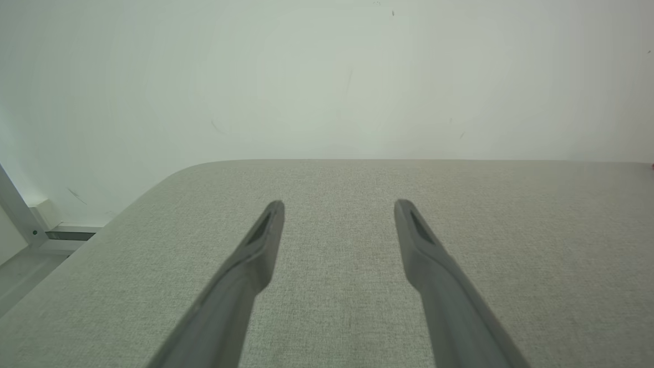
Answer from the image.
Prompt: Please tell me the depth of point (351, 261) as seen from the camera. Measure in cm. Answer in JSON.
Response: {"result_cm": 25.8}

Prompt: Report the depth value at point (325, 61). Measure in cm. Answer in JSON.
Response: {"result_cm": 59.9}

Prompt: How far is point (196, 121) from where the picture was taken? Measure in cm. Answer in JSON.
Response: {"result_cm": 67.3}

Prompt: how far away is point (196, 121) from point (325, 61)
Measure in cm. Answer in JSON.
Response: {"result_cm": 34.0}

